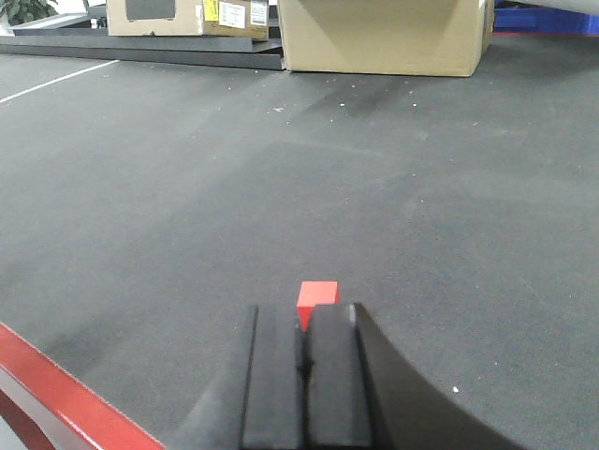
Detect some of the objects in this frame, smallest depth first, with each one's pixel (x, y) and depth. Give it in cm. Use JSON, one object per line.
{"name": "red block", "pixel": [313, 293], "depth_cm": 33.5}
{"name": "cardboard box", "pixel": [434, 37], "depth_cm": 94.6}
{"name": "blue plastic bin", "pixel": [525, 20], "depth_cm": 116.7}

